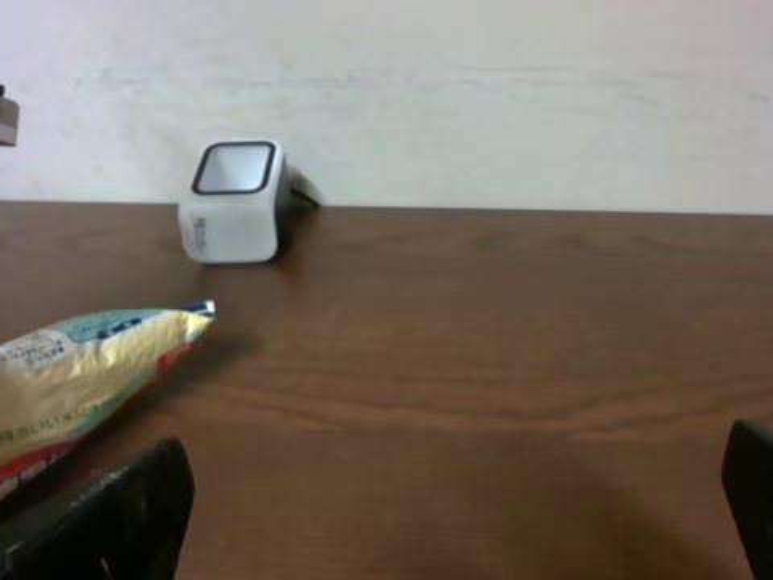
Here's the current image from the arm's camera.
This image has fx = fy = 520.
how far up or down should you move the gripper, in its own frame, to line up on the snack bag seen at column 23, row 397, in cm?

7.9 down

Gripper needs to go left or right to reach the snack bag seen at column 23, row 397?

left

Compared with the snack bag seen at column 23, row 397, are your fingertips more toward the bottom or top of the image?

bottom

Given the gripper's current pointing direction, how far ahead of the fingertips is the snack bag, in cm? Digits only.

13.0

